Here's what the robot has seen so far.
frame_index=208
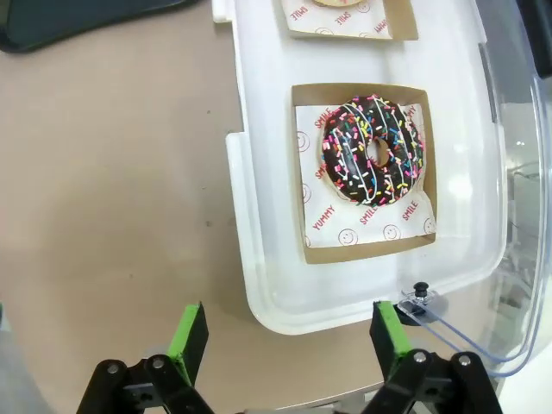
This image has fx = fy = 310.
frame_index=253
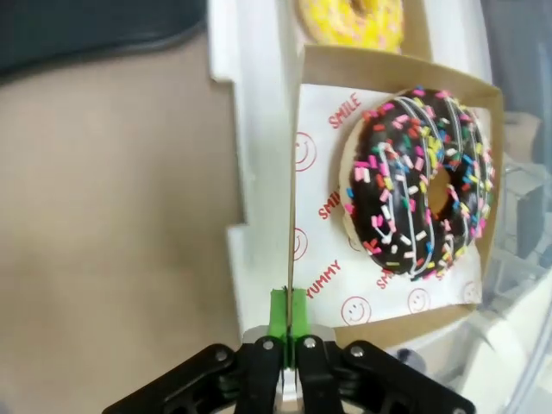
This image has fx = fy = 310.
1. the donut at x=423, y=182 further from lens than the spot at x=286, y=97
No.
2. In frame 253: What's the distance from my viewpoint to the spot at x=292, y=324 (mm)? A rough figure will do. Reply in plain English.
I'd estimate 113 millimeters.
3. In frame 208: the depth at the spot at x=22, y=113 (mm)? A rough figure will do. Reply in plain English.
Estimated at 221 millimeters.
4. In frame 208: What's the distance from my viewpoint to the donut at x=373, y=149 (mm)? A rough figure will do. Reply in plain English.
Somewhere near 247 millimeters.
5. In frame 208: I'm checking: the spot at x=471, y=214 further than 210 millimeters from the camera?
Yes.
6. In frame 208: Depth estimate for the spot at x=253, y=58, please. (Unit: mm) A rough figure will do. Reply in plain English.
About 245 millimeters.
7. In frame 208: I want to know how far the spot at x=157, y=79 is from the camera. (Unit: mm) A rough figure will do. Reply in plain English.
242 millimeters, roughly.
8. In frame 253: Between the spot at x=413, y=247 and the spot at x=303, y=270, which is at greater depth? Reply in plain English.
The spot at x=303, y=270 is farther.
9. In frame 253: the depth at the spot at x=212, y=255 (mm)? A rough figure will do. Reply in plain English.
Close to 237 millimeters.
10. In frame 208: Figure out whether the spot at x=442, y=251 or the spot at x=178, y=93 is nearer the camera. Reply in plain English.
The spot at x=178, y=93 is the nearer one.
